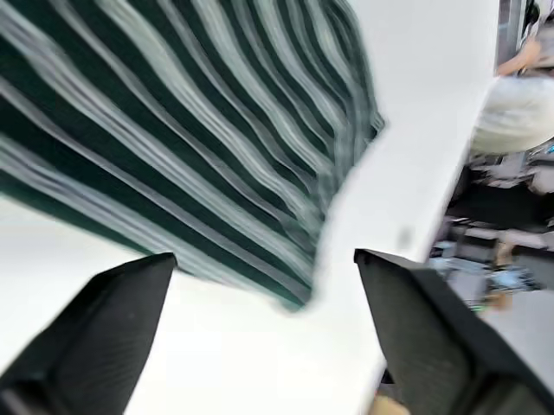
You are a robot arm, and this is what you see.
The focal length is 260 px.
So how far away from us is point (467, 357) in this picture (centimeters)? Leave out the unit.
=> 5.1
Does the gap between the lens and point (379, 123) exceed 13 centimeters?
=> yep
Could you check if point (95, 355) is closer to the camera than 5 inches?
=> yep
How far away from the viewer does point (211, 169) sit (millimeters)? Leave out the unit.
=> 169
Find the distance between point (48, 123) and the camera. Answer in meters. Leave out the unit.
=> 0.116
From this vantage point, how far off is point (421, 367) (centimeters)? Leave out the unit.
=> 6.4
